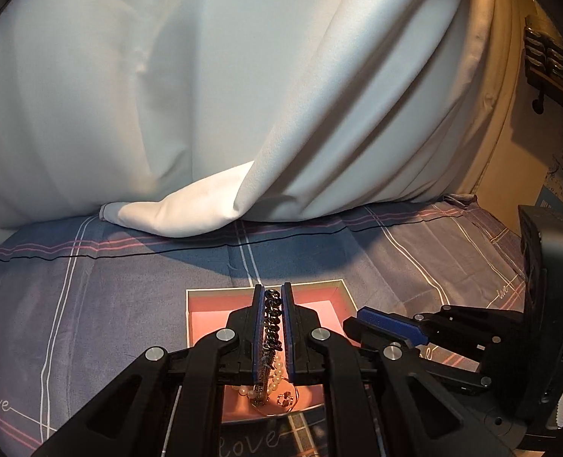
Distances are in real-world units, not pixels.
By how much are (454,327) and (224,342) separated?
139 mm

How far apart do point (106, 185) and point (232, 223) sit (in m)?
0.236

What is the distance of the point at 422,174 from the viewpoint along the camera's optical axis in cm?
47.0

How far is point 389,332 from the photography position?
0.126 m

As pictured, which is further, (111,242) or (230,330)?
(111,242)

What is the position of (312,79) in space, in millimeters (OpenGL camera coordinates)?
(25, 116, -153)

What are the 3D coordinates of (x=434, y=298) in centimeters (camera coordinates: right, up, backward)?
(26.6, -12.0, -32.6)

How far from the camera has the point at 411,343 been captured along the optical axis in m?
0.113

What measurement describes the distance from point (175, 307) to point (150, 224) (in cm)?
12.0

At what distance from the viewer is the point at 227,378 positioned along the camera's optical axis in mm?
64

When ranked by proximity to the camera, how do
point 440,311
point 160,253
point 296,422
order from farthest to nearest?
point 160,253
point 296,422
point 440,311

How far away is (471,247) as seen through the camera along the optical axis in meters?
0.477

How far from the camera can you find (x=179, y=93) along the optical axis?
24.7 cm

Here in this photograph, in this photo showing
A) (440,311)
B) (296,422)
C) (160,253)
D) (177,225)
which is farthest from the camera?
(160,253)

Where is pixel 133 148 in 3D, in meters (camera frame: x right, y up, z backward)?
(-0.218, 0.119, -0.279)

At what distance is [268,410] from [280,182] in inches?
10.49

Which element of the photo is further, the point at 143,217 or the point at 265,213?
the point at 265,213

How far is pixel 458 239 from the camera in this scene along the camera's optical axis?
495 mm

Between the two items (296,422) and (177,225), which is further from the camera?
(177,225)

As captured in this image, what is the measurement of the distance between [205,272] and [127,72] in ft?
0.991

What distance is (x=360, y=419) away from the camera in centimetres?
4.2

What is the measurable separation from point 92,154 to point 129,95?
0.324ft

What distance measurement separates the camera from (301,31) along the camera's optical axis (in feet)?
0.568
